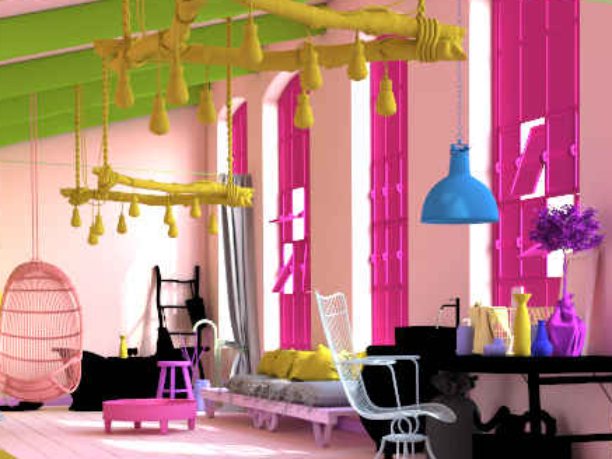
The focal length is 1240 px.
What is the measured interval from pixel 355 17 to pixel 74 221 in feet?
21.3

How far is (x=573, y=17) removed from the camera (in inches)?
339

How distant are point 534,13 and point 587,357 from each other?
9.51 feet

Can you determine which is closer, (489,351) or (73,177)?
(489,351)

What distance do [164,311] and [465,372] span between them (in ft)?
25.4

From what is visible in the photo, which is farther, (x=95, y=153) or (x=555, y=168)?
(x=95, y=153)

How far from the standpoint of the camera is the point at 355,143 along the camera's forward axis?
1171 cm

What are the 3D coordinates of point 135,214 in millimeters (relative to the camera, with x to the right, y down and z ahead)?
(-1469, -118, 10814)

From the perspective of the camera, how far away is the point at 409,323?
1041 cm

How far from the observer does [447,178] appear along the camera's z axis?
821 centimetres

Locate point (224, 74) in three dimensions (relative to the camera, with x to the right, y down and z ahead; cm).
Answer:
(-90, -170, 1410)

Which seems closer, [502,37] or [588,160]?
[588,160]

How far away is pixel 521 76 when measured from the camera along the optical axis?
9244mm

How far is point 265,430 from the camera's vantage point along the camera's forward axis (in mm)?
11660

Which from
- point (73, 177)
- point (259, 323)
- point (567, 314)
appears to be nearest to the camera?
point (567, 314)

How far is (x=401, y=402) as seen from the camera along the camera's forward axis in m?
9.36

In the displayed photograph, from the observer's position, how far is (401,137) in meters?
11.2

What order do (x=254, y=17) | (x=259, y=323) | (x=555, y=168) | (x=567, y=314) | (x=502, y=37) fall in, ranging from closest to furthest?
(x=567, y=314) → (x=555, y=168) → (x=502, y=37) → (x=254, y=17) → (x=259, y=323)

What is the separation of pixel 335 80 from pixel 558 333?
17.0 ft

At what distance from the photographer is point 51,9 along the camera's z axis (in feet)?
30.8

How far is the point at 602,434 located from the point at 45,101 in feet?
26.1

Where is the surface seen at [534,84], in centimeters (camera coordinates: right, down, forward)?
(165, -103, 907)

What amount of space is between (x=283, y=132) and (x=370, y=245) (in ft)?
9.40
